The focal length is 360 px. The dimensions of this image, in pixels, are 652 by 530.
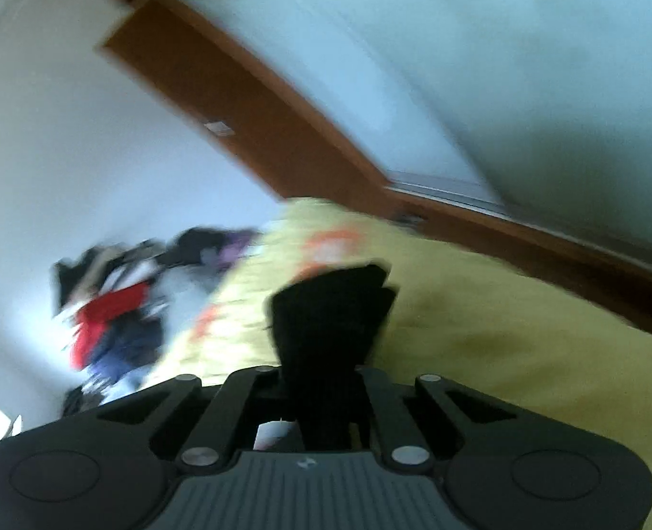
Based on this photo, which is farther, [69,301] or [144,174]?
[144,174]

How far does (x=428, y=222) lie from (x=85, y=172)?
235.0cm

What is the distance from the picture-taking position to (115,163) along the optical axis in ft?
7.229

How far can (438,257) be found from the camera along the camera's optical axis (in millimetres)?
245

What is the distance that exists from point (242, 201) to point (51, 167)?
1546 mm

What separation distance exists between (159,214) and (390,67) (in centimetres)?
217.6

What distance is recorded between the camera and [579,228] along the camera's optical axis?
597mm

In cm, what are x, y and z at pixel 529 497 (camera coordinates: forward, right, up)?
(4.2, 3.4, -3.7)

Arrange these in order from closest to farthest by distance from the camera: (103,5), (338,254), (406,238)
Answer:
(406,238), (338,254), (103,5)

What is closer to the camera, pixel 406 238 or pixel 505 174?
pixel 406 238

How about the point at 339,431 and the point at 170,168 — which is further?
the point at 170,168

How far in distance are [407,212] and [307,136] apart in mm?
1237

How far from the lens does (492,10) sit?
1.101 ft

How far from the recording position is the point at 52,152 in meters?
2.018

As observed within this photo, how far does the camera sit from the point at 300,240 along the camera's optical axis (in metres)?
0.471

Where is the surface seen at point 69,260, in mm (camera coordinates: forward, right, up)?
(2265, -1974, 45)

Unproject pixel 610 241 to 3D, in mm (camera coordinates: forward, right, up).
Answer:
(527, 545, 47)

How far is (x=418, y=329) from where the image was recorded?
212mm

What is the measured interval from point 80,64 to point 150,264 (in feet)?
5.495

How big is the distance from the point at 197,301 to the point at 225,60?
1.685m

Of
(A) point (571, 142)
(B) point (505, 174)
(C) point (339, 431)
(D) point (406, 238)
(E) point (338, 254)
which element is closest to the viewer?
(C) point (339, 431)

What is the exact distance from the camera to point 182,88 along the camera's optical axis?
2.176m

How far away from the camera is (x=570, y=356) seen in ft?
0.406
